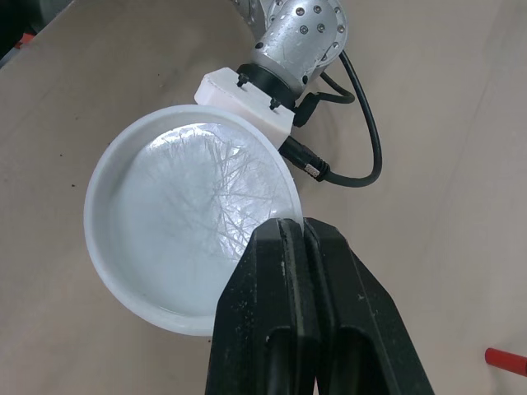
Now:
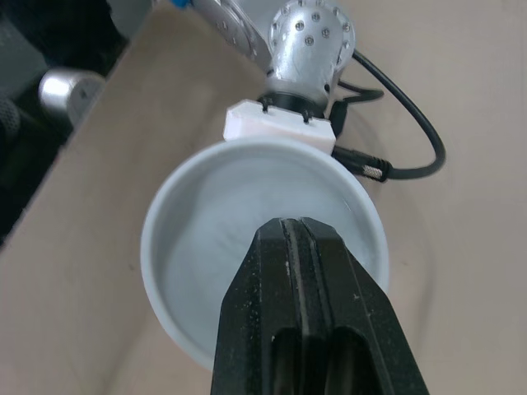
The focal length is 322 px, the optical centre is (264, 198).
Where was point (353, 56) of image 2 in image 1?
[340, 56]
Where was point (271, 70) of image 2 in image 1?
[261, 43]
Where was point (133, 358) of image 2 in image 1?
[54, 269]
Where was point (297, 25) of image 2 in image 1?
[298, 10]
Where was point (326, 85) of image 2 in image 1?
[305, 76]
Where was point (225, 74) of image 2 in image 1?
[218, 24]
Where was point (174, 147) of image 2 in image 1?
[145, 81]
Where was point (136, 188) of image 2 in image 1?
[96, 110]
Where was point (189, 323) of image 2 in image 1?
[123, 260]
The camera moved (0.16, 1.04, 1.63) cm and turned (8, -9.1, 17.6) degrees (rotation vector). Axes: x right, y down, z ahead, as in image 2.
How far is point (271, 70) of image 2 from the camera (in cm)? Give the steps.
In image 1: (261, 43)
Lens distortion: small
With the camera's turn undone = (261, 43) rotated by (-8, 9.1, -17.6) degrees = (273, 95)
Disparity in y = 95 - 70 = 25 px
Pixels from centre = 95 - 198 = -103 px
Depth = (focal length * move down - pixels from centre * move ahead) / disparity = (322 * 1.04 - (-103) * 1.63) / 25 = (334.88 - (-167.89)) / 25 = 502.77 / 25 = 20.1 cm
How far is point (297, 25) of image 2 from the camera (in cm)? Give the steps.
In image 1: (298, 10)
Lens distortion: small
With the camera's turn undone = (298, 10) rotated by (-8, 9.1, -17.6) degrees = (297, 54)
Disparity in y = 54 - 25 = 29 px
Pixels from centre = 54 - 198 = -144 px
Depth = (focal length * move down - pixels from centre * move ahead) / disparity = (322 * 1.04 - (-144) * 1.63) / 29 = (334.88 - (-234.72)) / 29 = 569.6 / 29 = 19.6 cm
